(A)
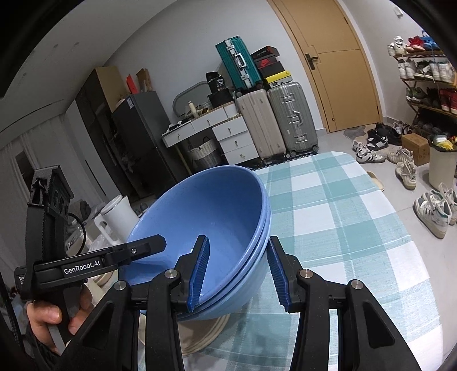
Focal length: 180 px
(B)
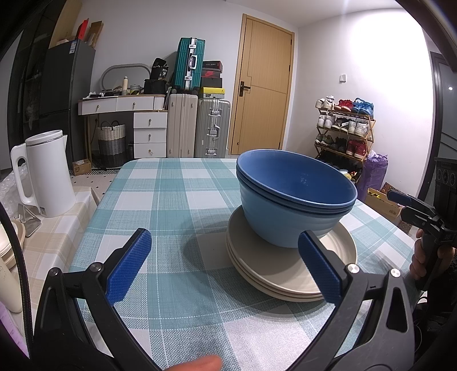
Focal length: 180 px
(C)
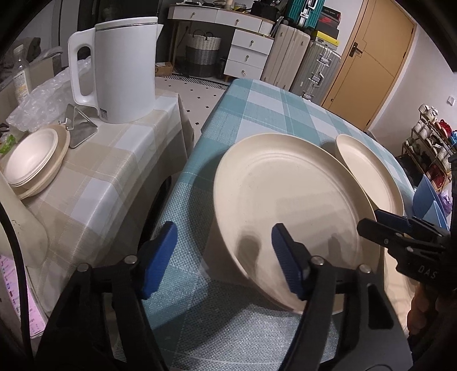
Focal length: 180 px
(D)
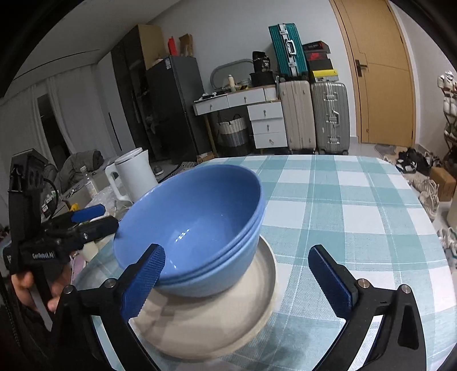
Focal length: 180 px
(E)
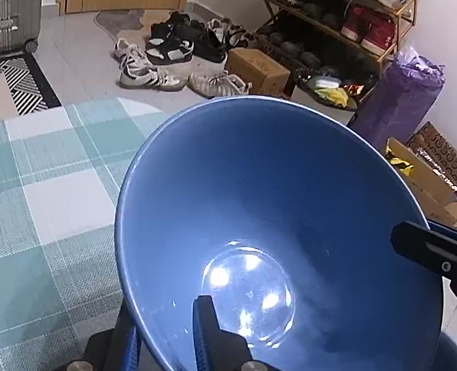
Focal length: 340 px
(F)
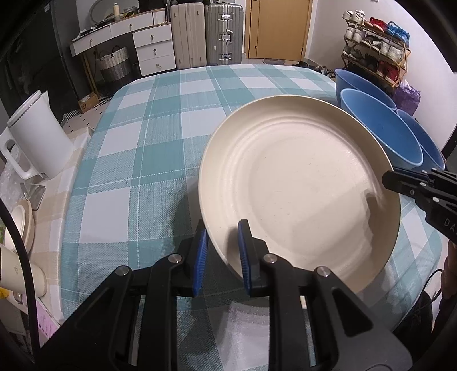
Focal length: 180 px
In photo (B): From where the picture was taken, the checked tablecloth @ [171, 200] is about 15.6in away.
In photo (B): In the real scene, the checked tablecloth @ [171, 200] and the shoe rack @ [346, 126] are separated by 85.8in, point to point.
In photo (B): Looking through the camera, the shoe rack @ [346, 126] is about 66.2in away.
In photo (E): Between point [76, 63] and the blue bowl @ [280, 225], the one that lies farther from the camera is point [76, 63].
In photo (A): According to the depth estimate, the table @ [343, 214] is 12.2in from the camera.
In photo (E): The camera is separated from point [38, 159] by 13.9in.
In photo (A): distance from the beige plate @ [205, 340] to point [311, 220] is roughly 11.7in
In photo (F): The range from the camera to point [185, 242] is 3.5in.
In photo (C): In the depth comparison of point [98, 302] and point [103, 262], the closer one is point [98, 302].
